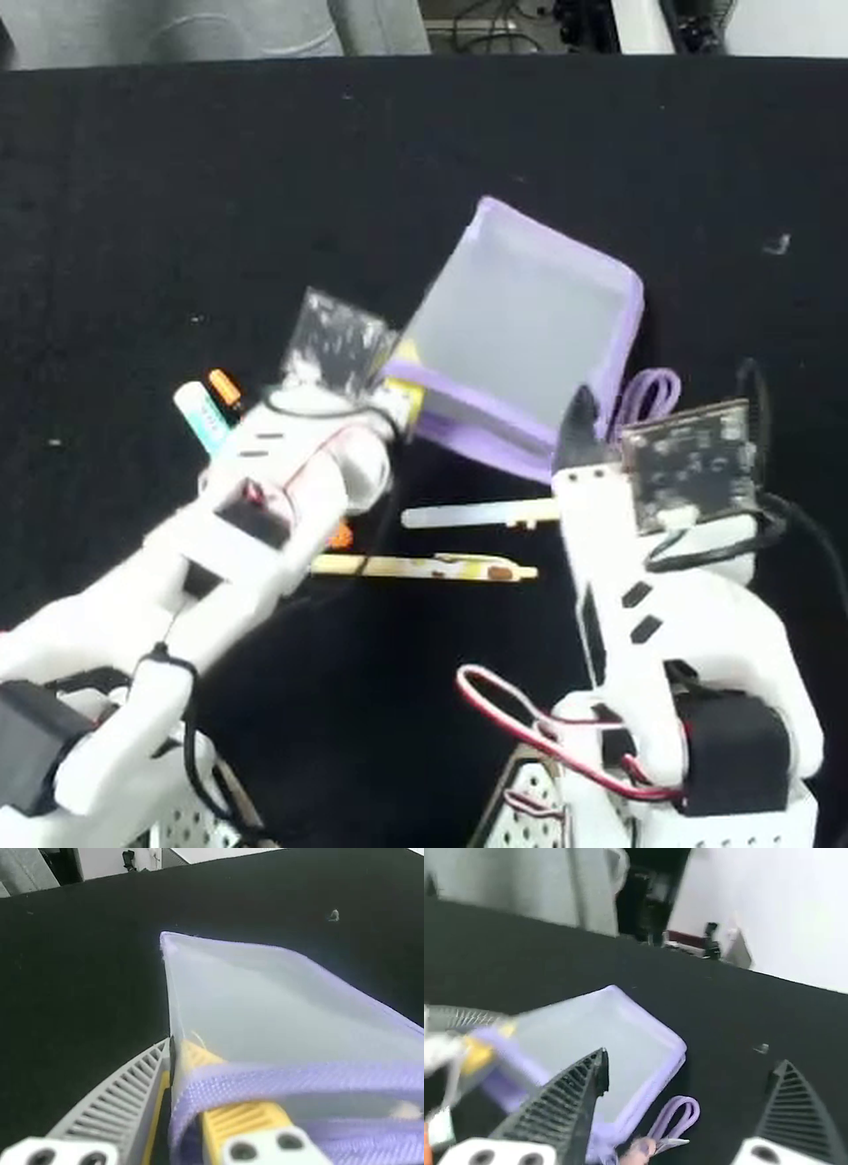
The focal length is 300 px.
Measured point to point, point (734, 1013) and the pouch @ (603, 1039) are 17.9 centimeters apart.
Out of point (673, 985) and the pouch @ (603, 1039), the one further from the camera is point (673, 985).
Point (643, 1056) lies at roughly 32.7 centimeters from the camera.
